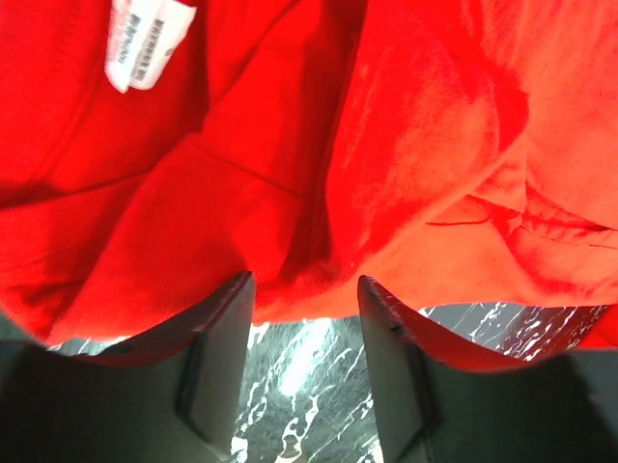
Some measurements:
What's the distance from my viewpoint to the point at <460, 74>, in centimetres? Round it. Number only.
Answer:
13
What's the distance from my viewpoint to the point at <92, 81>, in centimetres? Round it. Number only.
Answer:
11
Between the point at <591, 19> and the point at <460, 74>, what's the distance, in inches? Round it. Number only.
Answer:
4
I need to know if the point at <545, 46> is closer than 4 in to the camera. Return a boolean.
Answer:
False
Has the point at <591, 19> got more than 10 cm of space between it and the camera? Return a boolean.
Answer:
True
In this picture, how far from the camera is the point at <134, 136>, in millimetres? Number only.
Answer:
119
